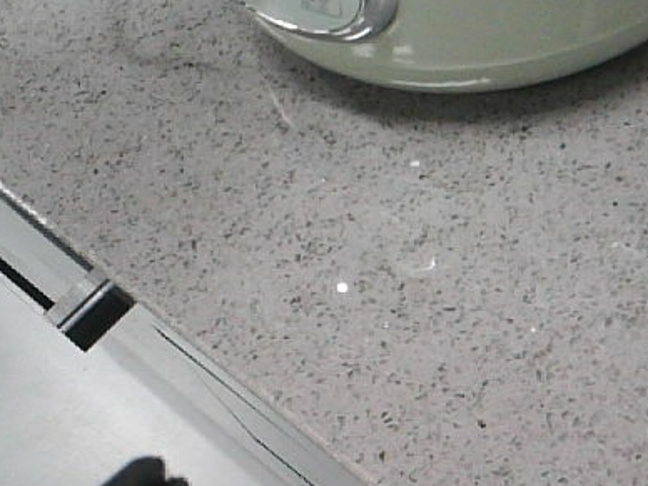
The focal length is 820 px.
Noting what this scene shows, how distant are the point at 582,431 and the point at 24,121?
0.286 m

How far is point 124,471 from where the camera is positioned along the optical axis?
0.108 metres

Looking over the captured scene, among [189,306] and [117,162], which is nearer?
[189,306]

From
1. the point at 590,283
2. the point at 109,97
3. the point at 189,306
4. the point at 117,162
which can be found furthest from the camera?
the point at 109,97

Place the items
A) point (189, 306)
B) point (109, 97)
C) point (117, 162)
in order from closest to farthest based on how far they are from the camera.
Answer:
point (189, 306)
point (117, 162)
point (109, 97)

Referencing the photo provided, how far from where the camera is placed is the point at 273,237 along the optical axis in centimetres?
33.1

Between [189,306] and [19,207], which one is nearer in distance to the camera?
[189,306]

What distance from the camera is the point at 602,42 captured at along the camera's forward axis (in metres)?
0.306

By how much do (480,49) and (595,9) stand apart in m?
0.043

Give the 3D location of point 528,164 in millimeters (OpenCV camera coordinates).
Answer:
(81, -31, 324)

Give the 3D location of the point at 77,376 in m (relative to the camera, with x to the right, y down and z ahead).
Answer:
(-0.364, 0.200, 1.259)

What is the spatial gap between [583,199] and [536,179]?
0.020 meters

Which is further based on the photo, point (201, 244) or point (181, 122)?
point (181, 122)

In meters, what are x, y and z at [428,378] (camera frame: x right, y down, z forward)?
(0.036, 0.047, 0.282)

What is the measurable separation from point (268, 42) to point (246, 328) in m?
0.151

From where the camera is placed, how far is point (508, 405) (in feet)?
0.886

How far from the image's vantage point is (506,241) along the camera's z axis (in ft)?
1.004

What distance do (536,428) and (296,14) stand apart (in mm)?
171

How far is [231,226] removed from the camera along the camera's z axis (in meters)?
0.339

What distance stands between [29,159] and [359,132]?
0.149 m

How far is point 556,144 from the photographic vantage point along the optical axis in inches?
12.83

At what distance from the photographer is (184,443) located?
1.168 metres

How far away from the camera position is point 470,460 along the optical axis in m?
0.263
